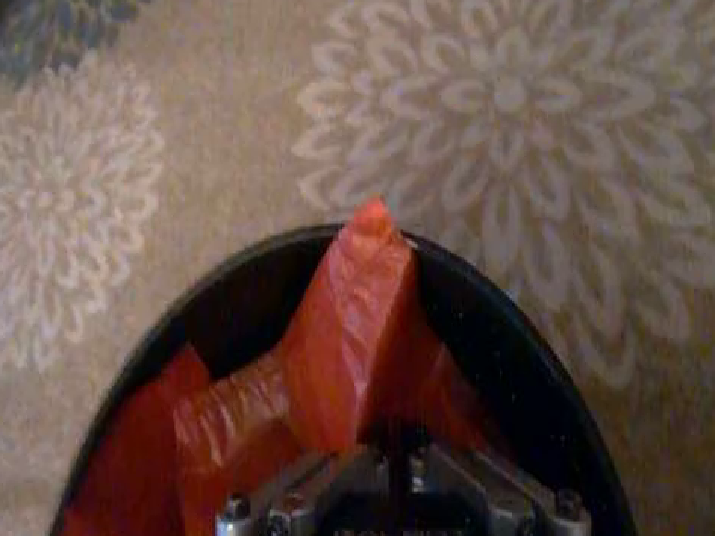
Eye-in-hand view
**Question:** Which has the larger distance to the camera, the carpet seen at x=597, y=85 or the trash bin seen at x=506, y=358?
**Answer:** The carpet, by depth.

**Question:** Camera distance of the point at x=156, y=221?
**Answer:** That's 55.5 centimeters.

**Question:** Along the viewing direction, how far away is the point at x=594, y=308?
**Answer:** Its depth is about 41.3 centimeters.

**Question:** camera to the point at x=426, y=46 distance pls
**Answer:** It's 53.2 centimeters away.

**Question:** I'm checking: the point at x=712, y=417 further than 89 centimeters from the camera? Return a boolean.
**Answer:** false

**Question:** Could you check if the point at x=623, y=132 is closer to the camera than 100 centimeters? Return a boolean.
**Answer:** true

